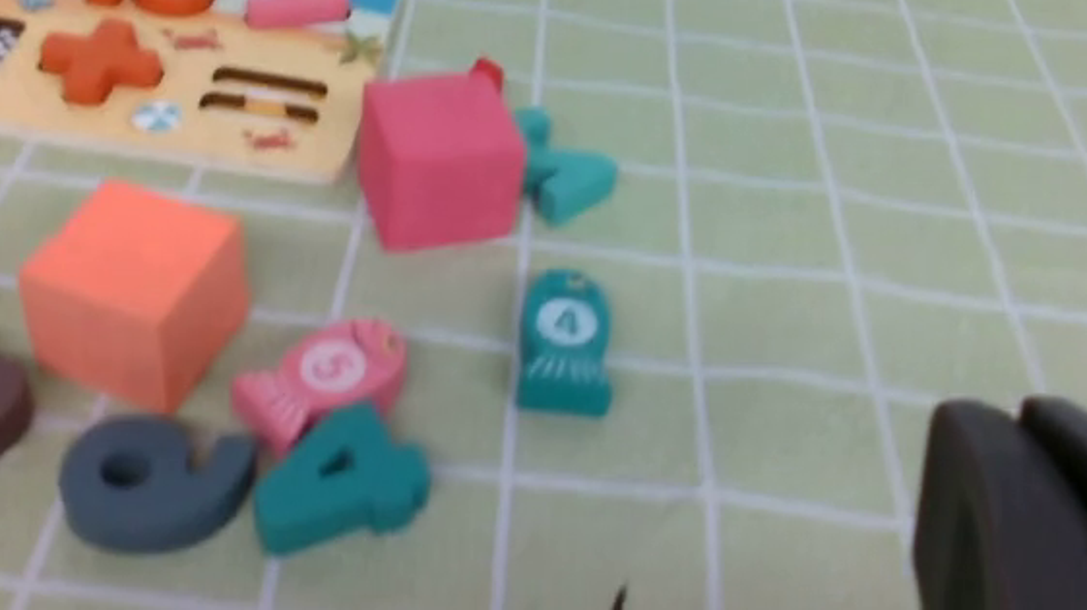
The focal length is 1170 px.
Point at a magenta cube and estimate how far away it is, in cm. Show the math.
Location: (440, 146)
Endpoints: (434, 75), (450, 243)
Size in the image = √((450 − 434)² + (243 − 75)²) = 169 px
True size ≈ 4.8 cm
Depth = focal length × true size / size in the image = 1170 × 4.8 / 169 = 33.2 cm
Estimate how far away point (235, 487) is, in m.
0.25
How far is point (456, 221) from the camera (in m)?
0.33
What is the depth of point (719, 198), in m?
0.37
